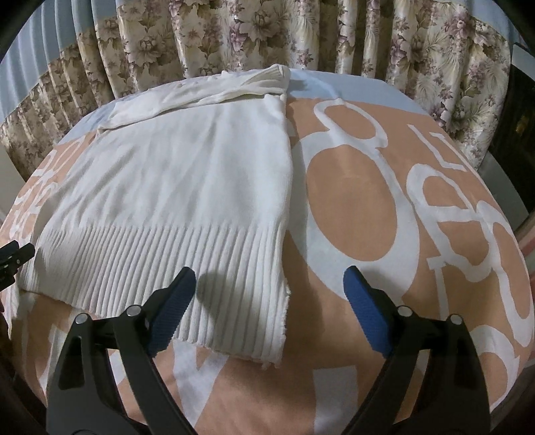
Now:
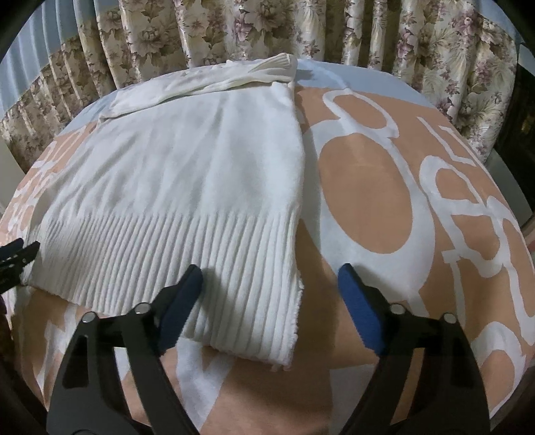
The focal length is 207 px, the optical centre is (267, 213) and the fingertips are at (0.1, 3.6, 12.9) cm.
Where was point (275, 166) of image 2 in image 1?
[265, 181]
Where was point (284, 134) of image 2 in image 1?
[274, 148]
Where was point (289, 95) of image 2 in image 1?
[281, 108]
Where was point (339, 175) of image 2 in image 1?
[326, 187]
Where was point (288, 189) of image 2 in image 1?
[276, 203]
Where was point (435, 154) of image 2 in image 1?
[423, 162]
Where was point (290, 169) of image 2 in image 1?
[278, 183]
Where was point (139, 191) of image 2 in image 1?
[138, 203]
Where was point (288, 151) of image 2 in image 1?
[277, 166]
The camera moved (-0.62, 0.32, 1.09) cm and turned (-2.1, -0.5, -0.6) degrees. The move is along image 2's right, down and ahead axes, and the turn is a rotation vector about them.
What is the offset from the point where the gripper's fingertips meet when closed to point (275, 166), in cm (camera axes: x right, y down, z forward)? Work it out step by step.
Same point in image 1: (265, 181)
Lens distortion: small
With the camera's turn undone = (265, 181) rotated by (2.1, 0.5, 0.6) degrees = (267, 173)
Disparity in x = 267 − 275 = -8 px, too small to triangulate
Depth ≈ 16.0 cm
Right of the camera = (x − centre x) × depth / focal length = (275 − 267) × 16.0 / 207 = 0.6 cm
Down from the camera = (y − centre y) × depth / focal length = (166 − 213) × 16.0 / 207 = -3.6 cm
From the fingertips = (right, down, depth) − fingertips = (0.6, -3.6, 16.0) − (0.1, 3.6, 12.9) = (0.5, -7.2, 3.1) cm
Between the fingers? no
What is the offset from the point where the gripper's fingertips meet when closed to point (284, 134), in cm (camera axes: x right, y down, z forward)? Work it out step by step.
Same point in image 1: (274, 148)
Lens distortion: small
With the camera's turn undone = (274, 148) rotated by (2.1, 0.5, 0.6) degrees = (277, 140)
Disparity in x = 277 − 284 = -7 px, too small to triangulate
Depth ≈ 18.3 cm
Right of the camera ≈ 1.6 cm
Down from the camera ≈ -7.5 cm
From the fingertips = (right, down, depth) − fingertips = (1.6, -7.5, 18.3) − (0.1, 3.6, 12.9) = (1.5, -11.1, 5.4) cm
Between the fingers? no
